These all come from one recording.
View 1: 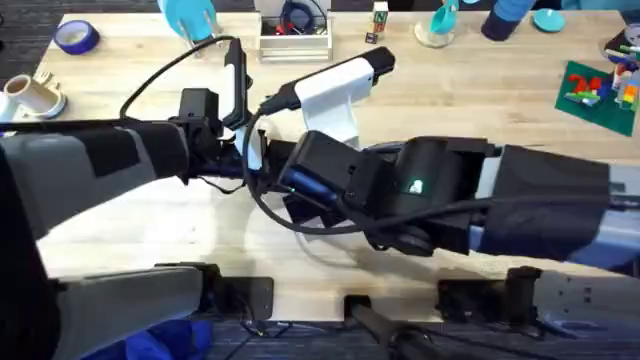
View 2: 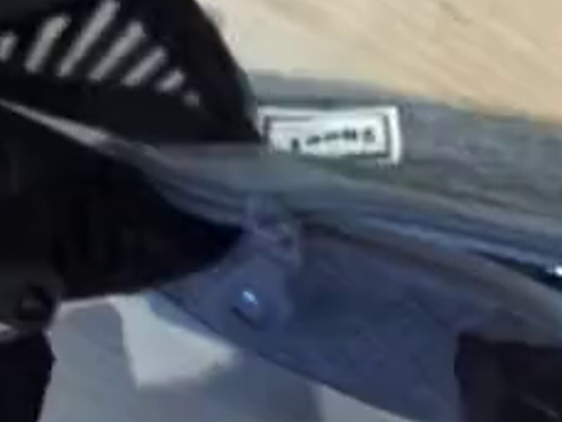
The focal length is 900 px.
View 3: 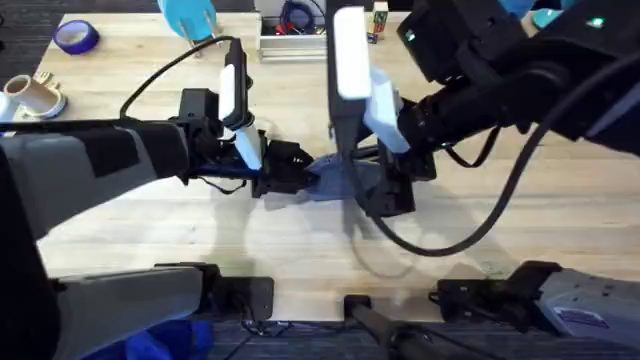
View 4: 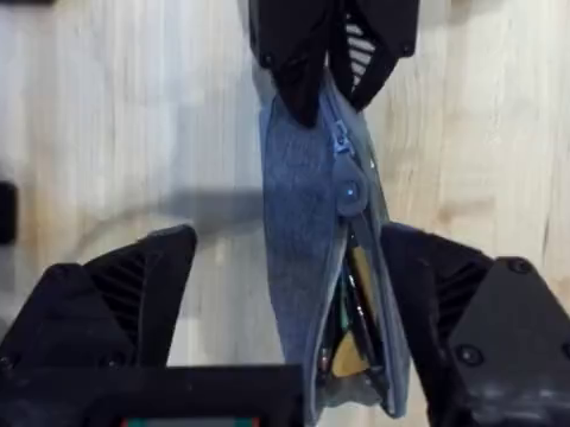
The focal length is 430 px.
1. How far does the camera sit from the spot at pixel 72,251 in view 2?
0.18 m.
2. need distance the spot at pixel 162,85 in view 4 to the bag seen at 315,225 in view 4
0.16 m.
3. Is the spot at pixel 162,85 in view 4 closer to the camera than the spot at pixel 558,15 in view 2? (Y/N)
N.
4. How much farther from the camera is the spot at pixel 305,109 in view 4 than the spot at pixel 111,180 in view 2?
0.06 m.
